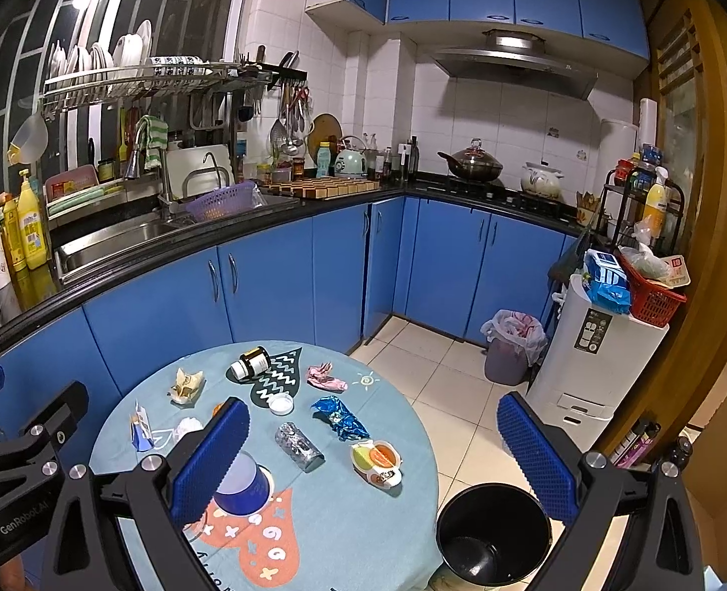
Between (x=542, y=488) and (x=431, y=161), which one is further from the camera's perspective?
(x=431, y=161)

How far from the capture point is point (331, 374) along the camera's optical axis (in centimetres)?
54.7

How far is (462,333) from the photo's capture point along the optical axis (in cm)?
167.5

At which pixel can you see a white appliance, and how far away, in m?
(590, 349), 0.710 m

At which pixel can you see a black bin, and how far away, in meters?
[492,537], 0.511 meters

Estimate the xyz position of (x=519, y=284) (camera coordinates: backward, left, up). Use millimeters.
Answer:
(-1391, -775, 60)

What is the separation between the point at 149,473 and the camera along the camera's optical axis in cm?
5.8

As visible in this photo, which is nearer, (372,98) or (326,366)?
(326,366)

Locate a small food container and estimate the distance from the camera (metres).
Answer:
(377, 462), 0.350 metres

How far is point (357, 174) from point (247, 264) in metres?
1.017

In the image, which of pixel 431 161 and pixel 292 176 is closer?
pixel 292 176

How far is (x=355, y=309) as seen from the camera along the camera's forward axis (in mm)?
1464

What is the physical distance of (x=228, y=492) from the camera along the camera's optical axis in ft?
0.896

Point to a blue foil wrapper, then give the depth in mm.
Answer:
(342,418), 431 mm

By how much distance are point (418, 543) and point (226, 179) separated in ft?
4.297

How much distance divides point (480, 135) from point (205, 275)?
1786 millimetres

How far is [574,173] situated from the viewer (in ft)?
4.728

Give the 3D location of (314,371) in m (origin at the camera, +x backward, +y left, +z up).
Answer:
(-0.521, 0.086, -0.131)

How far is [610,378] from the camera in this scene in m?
0.700

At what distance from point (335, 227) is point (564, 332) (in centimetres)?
87.2

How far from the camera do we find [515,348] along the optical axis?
1.261 meters
